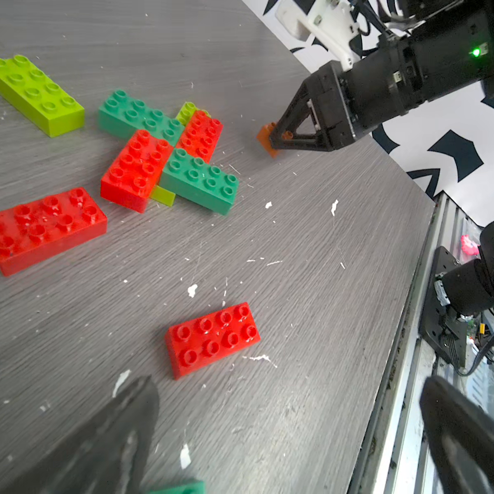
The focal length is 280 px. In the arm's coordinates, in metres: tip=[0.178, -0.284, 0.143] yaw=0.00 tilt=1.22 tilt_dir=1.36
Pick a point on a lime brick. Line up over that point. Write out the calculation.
Lime brick: at (20, 83)
Going straight down, the gripper lands at: (189, 436)
Offset right in the image ≈ -0.190 m
Offset up in the image ≈ 0.210 m
Image right, in the arm's axes = (cos(yaw), sin(yaw)) = (cos(0.00), sin(0.00)) = (1.000, 0.000)
Image up, in the arm's axes = (-sin(yaw), cos(yaw)) = (0.000, 1.000)
Move = offset right × image right + offset up × image up = -0.190 × (1.000, 0.000) + 0.210 × (0.000, 1.000) = (-0.190, 0.210) m
New position = tip + move = (0.178, -0.284) + (-0.190, 0.210) = (-0.012, -0.074) m
Distance to move = √((-0.190)² + 0.210²) = 0.283 m
Lined up before moving (within 0.02 m)? 0.283 ≥ 0.02, so no
